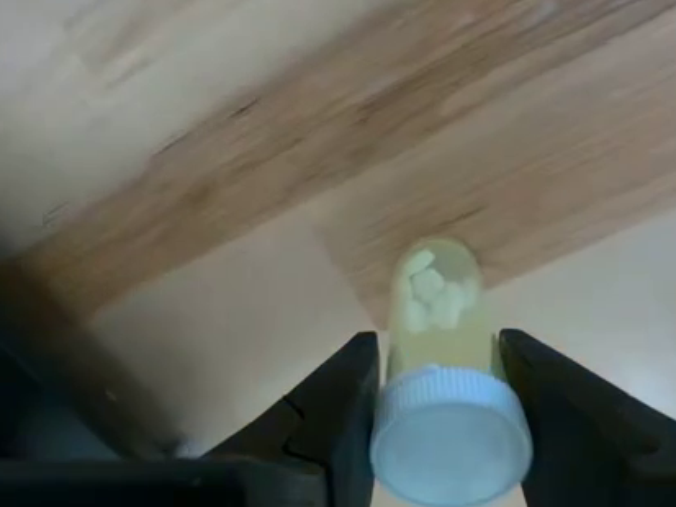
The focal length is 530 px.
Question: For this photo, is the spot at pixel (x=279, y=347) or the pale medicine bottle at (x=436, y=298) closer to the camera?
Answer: pale medicine bottle at (x=436, y=298)

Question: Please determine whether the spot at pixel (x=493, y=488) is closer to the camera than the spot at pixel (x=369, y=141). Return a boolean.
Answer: true

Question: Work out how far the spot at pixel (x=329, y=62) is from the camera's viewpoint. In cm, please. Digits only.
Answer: 11.7

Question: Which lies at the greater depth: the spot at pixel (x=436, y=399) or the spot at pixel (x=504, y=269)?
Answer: spot at pixel (x=504, y=269)

